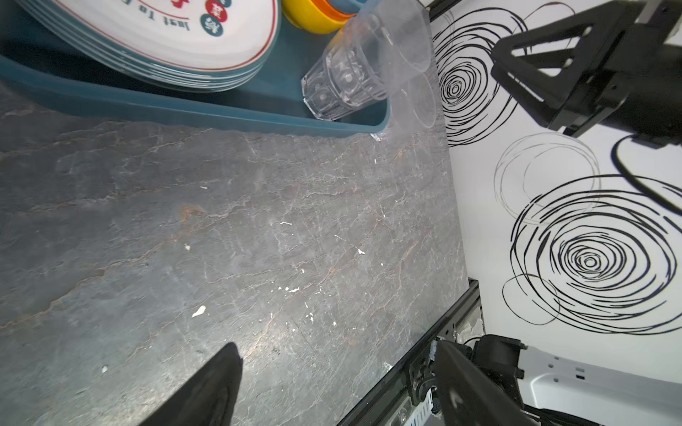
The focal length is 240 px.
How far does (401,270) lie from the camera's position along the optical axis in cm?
43.4

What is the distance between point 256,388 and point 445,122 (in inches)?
28.90

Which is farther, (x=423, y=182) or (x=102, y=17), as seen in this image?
(x=423, y=182)

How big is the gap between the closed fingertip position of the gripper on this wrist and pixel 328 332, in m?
0.230

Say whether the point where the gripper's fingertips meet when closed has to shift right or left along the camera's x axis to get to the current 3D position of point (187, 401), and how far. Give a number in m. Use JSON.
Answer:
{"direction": "left", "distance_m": 0.040}

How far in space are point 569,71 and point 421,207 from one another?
334mm

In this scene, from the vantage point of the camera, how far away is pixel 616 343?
51.9 centimetres

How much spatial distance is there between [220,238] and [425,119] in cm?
50.7

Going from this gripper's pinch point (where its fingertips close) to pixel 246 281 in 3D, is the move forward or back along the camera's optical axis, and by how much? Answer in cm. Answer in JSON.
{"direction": "forward", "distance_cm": 14.8}

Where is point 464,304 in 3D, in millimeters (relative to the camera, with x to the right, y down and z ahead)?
(317, 206, 597)

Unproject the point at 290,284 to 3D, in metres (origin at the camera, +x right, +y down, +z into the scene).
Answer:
(-0.055, 0.073, 0.277)

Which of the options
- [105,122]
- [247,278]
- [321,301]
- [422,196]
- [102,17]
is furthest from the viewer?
[422,196]

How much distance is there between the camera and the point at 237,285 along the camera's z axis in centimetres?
23.6

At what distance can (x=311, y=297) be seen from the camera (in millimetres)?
294

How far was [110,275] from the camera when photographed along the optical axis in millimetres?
175

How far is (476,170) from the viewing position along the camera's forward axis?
654 mm

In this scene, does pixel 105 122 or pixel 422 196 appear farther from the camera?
pixel 422 196

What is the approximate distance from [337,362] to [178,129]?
1.008 feet

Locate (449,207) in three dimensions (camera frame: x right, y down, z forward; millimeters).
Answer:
(283, -22, 608)

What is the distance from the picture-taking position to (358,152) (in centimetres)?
38.2

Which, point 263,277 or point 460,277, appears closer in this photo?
point 263,277

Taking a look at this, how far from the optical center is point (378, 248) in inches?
15.50

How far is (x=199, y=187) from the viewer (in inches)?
8.69

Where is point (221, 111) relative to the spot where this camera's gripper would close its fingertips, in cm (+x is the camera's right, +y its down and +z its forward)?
(-8.3, -12.1, 7.6)

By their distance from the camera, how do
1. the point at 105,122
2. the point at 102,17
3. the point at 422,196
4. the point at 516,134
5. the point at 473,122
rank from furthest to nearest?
the point at 473,122 → the point at 516,134 → the point at 422,196 → the point at 105,122 → the point at 102,17

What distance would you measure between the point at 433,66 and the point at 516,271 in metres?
0.550

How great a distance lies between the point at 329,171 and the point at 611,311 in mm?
681
